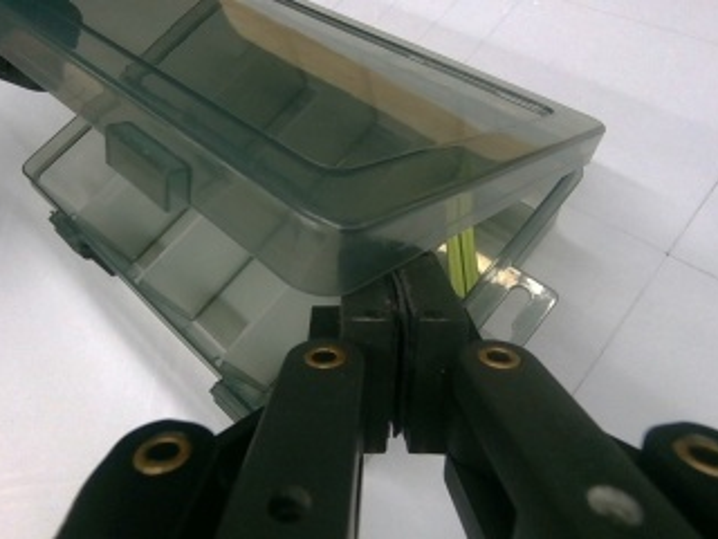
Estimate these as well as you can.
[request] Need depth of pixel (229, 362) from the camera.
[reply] 15.9 centimeters
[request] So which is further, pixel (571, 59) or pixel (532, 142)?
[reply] Pixel (571, 59)
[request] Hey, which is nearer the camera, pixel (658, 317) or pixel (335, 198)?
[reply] Pixel (335, 198)
